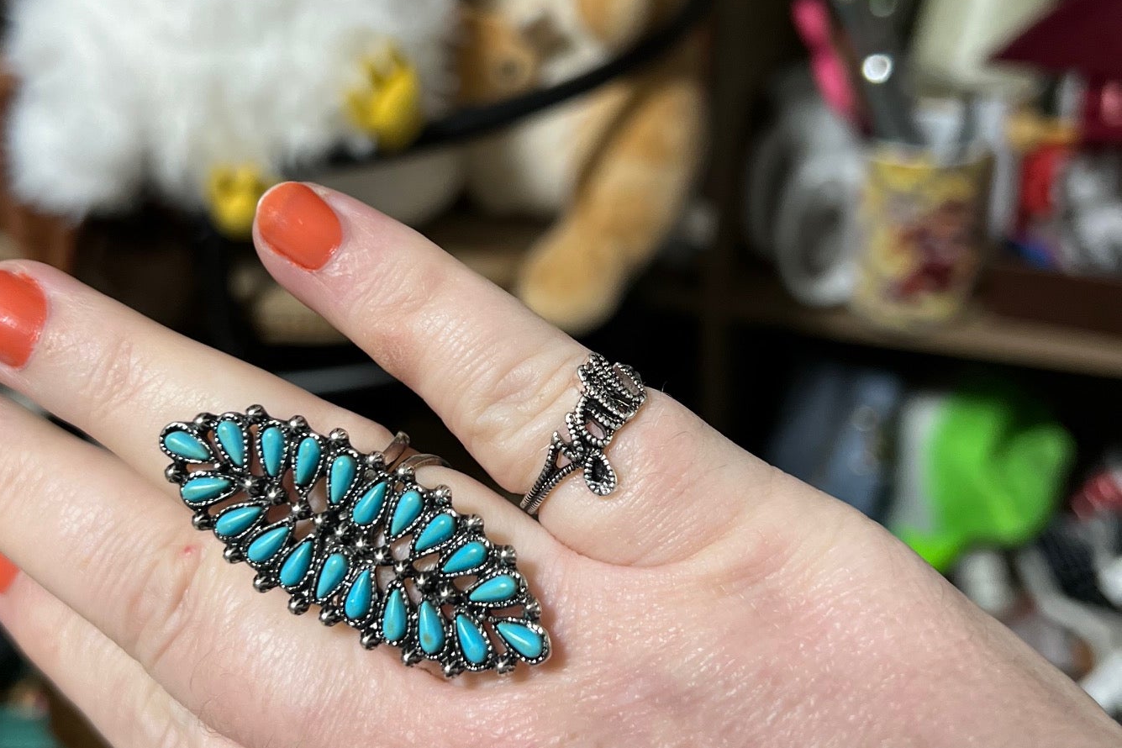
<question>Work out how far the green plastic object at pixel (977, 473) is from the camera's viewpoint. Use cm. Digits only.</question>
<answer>69.2</answer>
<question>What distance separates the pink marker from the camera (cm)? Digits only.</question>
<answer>65.7</answer>
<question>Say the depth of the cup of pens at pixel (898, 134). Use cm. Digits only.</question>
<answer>64.0</answer>
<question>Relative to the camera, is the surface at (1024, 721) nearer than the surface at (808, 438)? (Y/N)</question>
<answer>Y</answer>
